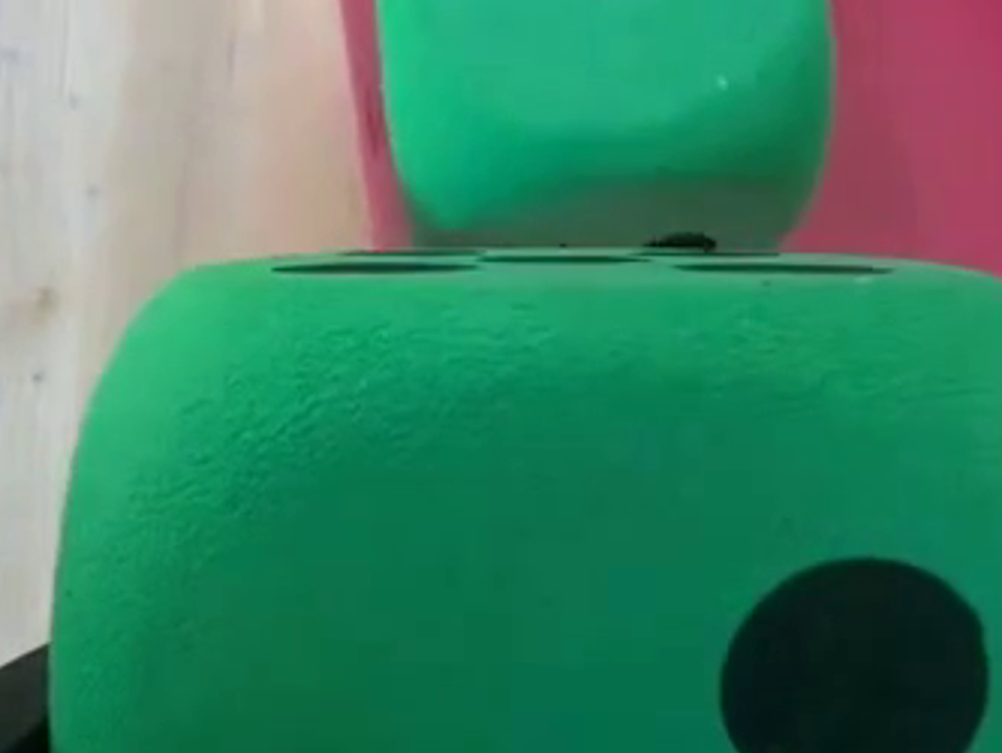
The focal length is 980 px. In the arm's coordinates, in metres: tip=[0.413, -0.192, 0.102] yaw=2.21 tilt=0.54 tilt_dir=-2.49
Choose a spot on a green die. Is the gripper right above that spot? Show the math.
Green die: pixel (600, 631)
Spot straight below the gripper: (561, 612)
Error right in the picture ≈ -0.001 m
Error up in the picture ≈ -0.002 m
Picture right, in the arm's axes = (cos(yaw), sin(yaw)) = (cos(2.21), sin(2.21)) = (-0.597, 0.803)
Picture up, in the arm's axes = (-sin(yaw), cos(yaw)) = (-0.803, -0.597)
Move = error right · picture right + error up · picture up = -0.001 · (-0.597, 0.803) + (-0.002) · (-0.803, -0.597) = (0.002, 0.000) m
Target = tip + move = (0.413, -0.192) + (0.002, 0.000) = (0.415, -0.192) m
Length of the move = √(0.002² + 0.000²) = 0.002 m
Lined up (within 0.02 m)? 0.002 < 0.02, so yes
